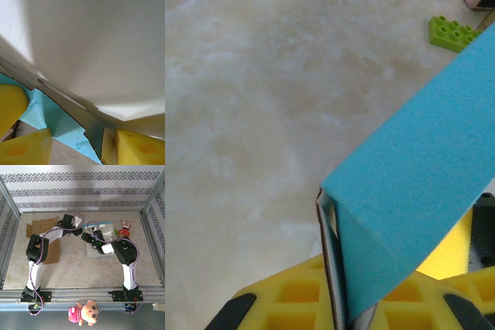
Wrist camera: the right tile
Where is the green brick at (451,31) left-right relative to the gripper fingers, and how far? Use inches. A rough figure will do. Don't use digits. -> Four inches right
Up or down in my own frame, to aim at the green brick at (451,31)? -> Up
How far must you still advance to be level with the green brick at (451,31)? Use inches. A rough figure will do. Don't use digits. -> Ten inches
